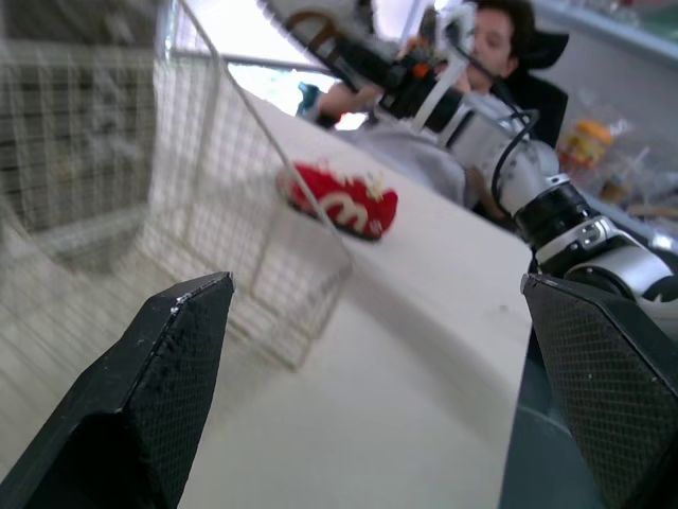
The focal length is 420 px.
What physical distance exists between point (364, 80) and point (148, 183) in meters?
0.25

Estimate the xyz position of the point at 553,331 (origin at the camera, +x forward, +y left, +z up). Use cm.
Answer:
(9.0, -4.6, -1.7)

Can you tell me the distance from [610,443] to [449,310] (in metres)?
0.43

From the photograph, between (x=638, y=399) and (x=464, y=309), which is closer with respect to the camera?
(x=638, y=399)

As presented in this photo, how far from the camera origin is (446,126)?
412mm

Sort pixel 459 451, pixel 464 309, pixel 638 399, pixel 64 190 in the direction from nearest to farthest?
1. pixel 638 399
2. pixel 64 190
3. pixel 459 451
4. pixel 464 309

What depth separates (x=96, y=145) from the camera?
0.24 meters

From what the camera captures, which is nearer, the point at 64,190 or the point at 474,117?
the point at 64,190

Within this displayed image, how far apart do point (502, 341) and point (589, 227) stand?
6.81 inches

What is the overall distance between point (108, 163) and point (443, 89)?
0.30 metres

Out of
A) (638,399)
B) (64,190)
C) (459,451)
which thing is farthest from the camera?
(459,451)

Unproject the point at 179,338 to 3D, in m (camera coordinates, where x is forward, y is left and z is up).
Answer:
(0.071, 0.028, -0.015)

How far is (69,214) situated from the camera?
25.3 cm

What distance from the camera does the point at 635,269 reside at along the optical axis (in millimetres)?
331

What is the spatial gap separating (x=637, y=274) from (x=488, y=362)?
16.7 centimetres

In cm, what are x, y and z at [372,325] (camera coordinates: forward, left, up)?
(41.7, -3.1, -7.4)

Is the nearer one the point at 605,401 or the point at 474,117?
the point at 605,401

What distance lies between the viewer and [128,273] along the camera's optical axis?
34.6 cm

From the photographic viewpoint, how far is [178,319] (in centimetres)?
7.2

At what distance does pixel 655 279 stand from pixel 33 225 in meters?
0.44

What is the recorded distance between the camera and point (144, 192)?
294 millimetres

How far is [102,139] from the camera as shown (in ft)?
0.79

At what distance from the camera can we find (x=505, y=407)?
39.1 centimetres
